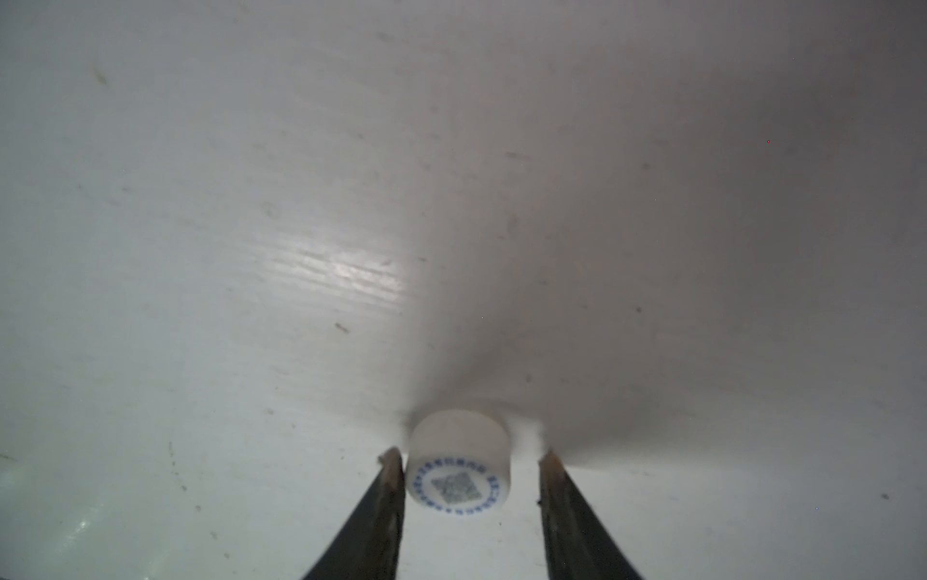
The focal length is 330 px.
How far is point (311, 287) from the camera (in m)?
0.078
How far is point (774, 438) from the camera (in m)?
0.094
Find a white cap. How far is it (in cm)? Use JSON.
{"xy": [458, 480], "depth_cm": 8.4}
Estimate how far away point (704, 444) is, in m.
0.097
